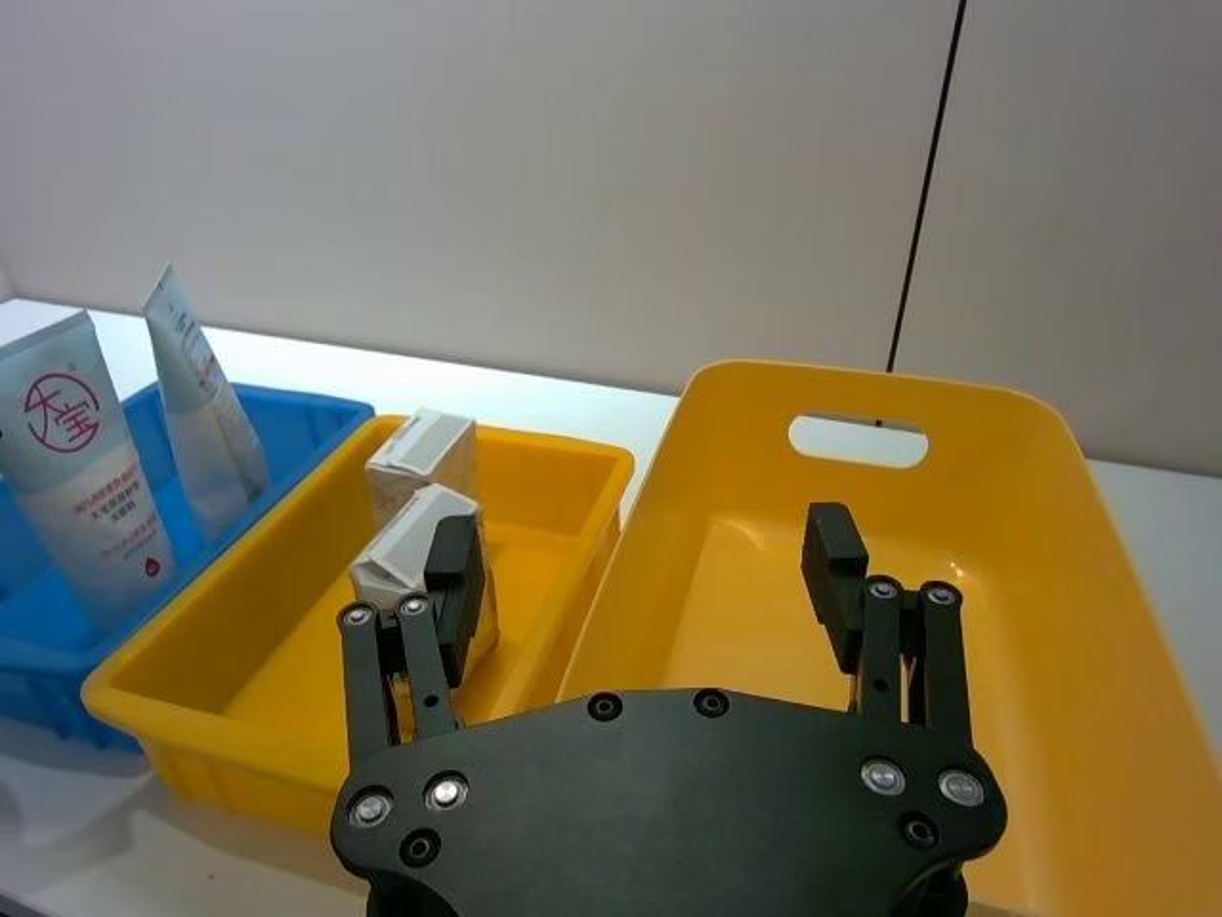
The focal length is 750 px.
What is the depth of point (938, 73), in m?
0.467
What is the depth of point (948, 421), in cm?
43.3
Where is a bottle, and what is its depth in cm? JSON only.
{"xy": [86, 480], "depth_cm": 36.1}
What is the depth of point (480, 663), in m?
0.401
